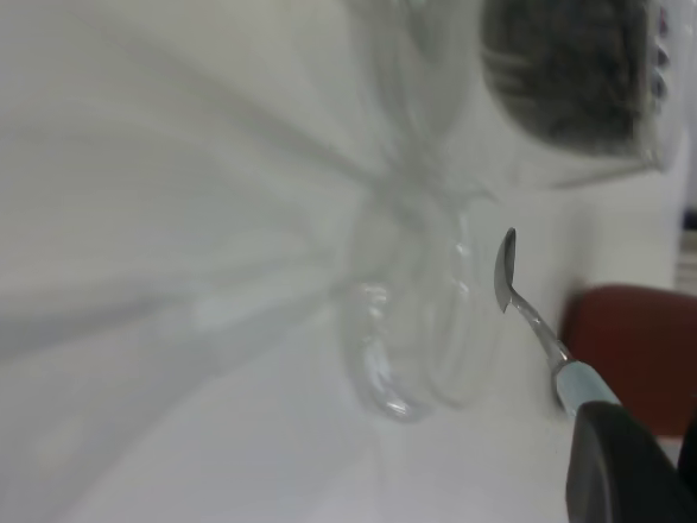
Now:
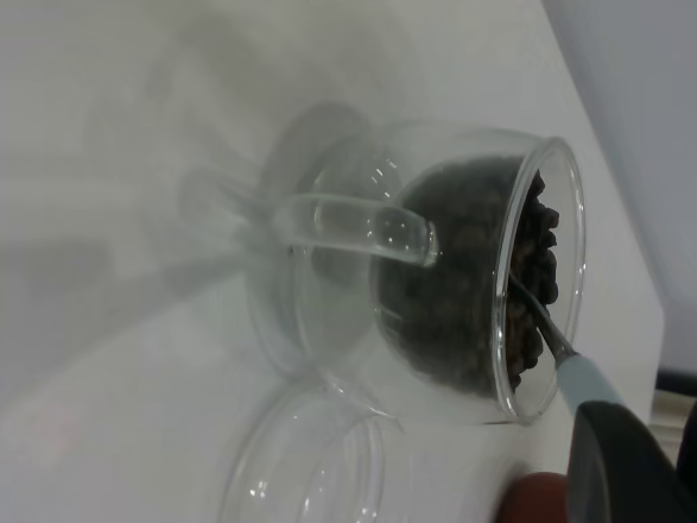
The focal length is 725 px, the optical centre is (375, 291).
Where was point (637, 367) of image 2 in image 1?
[668, 191]
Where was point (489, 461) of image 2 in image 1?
[557, 273]
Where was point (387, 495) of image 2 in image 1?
[480, 296]
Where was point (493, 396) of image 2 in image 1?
[636, 134]
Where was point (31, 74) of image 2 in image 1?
out of view
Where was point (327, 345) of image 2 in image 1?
[423, 128]
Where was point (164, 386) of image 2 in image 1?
[290, 153]
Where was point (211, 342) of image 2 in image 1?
[326, 110]
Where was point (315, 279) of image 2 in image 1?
[410, 49]
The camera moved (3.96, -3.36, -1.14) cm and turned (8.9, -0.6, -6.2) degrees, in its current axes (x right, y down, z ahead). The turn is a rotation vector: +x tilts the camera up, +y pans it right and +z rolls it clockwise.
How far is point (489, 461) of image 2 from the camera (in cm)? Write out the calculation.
Same point in image 1: (557, 273)
Lens distortion: small
Corrected for the turn = (557, 273) rotated by (-8.9, 0.6, 6.2) degrees = (562, 407)
Shift in x = 562 - 489 = 73 px
Pixels from centre = 562 - 375 = 187 px
Depth = (focal length × move right - pixels from centre × move ahead) / shift = (725 × 3.96 - 187 × (-1.14)) / 73 = (2871 - (-213.18)) / 73 = 3084.18 / 73 = 42.2 cm
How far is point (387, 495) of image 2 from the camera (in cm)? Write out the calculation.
Same point in image 1: (480, 296)
Lens distortion: small
Corrected for the turn = (480, 296) rotated by (-8.9, 0.6, 6.2) degrees = (482, 422)
Shift in x = 482 - 387 = 95 px
Pixels from centre = 482 - 375 = 107 px
Depth = (focal length × move right - pixels from centre × move ahead) / shift = (725 × 3.96 - 107 × (-1.14)) / 95 = (2871 - (-121.98)) / 95 = 2992.98 / 95 = 31.5 cm
